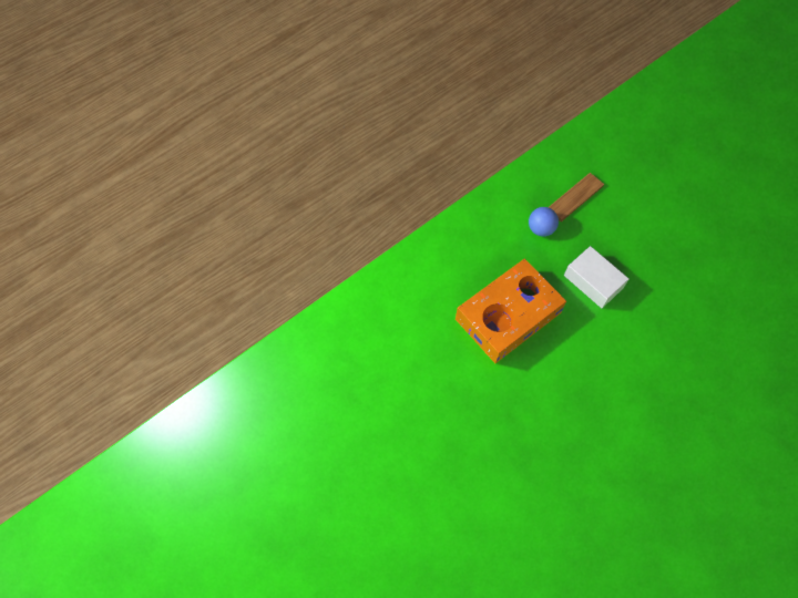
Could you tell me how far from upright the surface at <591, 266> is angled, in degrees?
90°
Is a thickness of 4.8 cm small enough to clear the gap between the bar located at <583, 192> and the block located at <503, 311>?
yes
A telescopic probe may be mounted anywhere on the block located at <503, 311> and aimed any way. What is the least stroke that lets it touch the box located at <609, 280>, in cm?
4.1 cm
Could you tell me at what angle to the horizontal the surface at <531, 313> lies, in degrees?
0°
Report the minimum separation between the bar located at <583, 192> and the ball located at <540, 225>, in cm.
1.2 cm
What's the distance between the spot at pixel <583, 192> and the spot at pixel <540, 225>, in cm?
10.3 cm
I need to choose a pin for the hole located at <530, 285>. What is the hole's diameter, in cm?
2.9 cm
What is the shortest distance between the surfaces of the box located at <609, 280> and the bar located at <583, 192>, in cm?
6.0 cm
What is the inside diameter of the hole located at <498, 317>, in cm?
3.9 cm
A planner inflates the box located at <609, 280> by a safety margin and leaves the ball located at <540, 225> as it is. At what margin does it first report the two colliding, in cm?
5.0 cm
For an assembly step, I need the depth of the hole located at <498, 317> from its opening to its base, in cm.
2.0 cm
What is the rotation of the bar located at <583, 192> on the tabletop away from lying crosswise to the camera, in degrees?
42°
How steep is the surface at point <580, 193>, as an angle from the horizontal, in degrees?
0°
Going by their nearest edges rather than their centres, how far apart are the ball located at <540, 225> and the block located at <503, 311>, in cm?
5.3 cm
